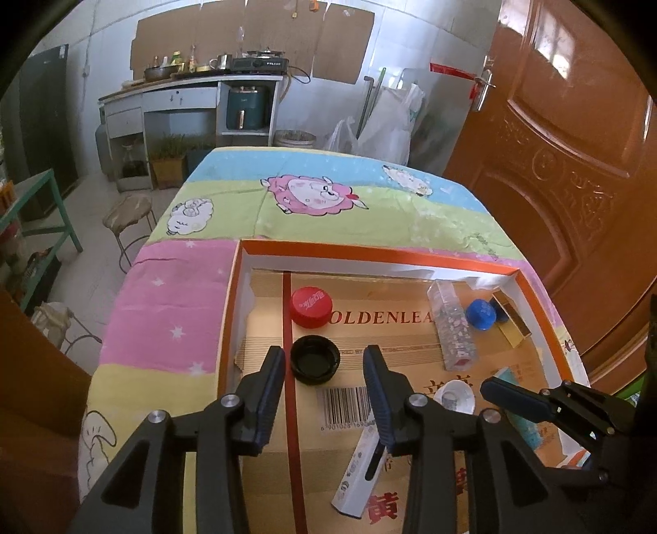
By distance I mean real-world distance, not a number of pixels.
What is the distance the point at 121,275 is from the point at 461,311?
50.02 inches

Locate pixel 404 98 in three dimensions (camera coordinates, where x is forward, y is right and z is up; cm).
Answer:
(96.8, 39.7, 95.8)

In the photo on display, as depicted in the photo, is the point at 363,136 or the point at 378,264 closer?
the point at 378,264

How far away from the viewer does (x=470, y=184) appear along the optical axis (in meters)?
0.73

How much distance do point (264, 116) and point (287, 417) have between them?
5.169 ft

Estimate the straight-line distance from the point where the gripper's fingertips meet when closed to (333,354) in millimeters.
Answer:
20

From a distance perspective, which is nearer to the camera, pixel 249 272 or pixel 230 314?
pixel 230 314

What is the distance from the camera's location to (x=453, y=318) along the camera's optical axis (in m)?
0.18

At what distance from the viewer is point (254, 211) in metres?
0.26

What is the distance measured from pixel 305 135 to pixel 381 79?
730 mm

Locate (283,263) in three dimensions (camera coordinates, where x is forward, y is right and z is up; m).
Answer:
(0.194, -0.033, 0.019)

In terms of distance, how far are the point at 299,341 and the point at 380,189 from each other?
277mm

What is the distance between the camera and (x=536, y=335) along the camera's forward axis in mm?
198

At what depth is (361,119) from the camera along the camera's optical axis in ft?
4.93

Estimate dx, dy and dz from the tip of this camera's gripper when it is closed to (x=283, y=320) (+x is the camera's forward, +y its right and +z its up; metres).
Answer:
(0.043, -0.029, 0.012)

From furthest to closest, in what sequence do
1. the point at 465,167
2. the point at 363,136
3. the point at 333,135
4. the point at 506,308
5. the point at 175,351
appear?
the point at 363,136 > the point at 333,135 > the point at 465,167 > the point at 506,308 > the point at 175,351

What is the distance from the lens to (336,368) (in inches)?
5.70

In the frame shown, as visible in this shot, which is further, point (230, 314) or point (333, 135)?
point (333, 135)

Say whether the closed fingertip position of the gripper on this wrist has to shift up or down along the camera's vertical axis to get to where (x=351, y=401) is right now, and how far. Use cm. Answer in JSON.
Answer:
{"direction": "down", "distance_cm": 3.4}

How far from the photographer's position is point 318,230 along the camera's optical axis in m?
0.25

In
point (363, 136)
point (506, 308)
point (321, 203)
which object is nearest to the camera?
point (506, 308)

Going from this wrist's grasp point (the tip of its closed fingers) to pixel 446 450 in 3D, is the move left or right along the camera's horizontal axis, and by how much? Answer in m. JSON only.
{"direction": "right", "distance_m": 0.033}

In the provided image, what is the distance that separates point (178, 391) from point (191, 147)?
67.85 inches

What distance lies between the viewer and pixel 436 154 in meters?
1.20

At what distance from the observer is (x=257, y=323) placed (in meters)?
0.17

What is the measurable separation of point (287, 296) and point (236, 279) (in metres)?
0.04

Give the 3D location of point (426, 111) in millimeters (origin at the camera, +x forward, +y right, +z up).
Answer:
(1167, 607, 1064)
